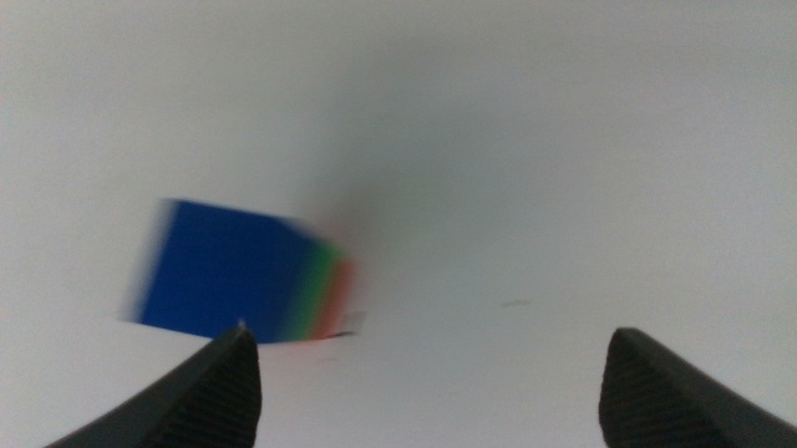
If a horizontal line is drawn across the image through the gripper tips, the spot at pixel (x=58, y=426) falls below it.
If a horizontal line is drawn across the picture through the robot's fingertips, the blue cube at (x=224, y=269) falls above it.
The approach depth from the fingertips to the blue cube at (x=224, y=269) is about 4.5 inches.
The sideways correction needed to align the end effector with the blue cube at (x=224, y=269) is 3.1 inches to the left.
